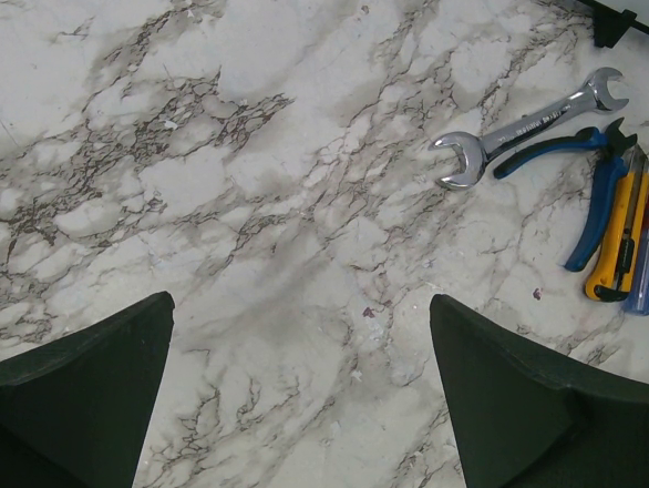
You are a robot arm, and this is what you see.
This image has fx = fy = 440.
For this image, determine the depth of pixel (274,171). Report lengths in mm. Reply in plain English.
Pixel (274,171) lies at roughly 319 mm from the camera.
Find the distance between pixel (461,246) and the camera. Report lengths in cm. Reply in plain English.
The range from the camera to pixel (461,246) is 35.2 cm.
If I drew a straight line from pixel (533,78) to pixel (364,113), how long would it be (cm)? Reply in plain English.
The straight-line distance between pixel (533,78) and pixel (364,113) is 17.0 cm.
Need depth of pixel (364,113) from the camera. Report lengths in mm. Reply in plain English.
The z-distance from the camera to pixel (364,113) is 344 mm.
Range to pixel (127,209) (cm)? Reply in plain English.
Pixel (127,209) appears at a camera distance of 29.0 cm.
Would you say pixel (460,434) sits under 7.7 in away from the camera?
Yes
